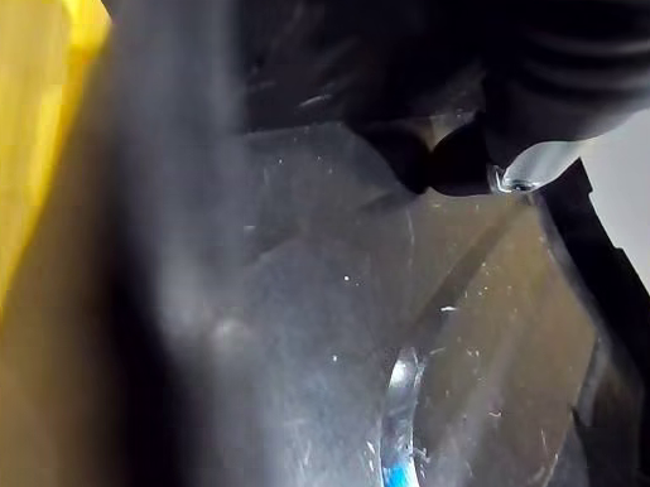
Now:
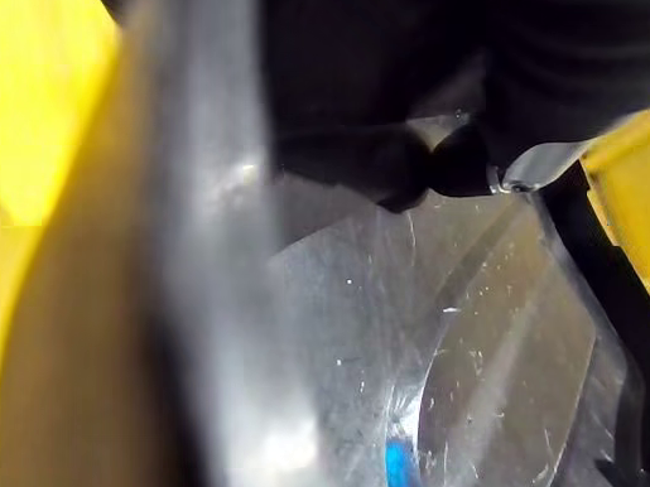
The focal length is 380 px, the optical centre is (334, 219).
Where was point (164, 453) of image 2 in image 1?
on the gripper
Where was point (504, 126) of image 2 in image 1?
on the gripper
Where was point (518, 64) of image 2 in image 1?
on the gripper
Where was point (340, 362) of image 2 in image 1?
moved
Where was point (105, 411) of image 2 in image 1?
on the gripper
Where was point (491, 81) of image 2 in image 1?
on the gripper
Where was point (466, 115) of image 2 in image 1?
on the gripper
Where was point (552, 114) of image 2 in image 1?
on the gripper
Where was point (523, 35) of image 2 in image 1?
on the gripper
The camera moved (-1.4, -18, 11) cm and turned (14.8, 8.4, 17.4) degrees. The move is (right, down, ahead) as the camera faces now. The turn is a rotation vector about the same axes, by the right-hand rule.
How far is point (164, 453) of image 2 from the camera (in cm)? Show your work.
Same point in image 1: it moves with the camera, so can't triangulate
Depth ≈ 3.6 cm
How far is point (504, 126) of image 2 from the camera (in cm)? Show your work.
Same point in image 1: it moves with the camera, so can't triangulate
Depth ≈ 10.9 cm
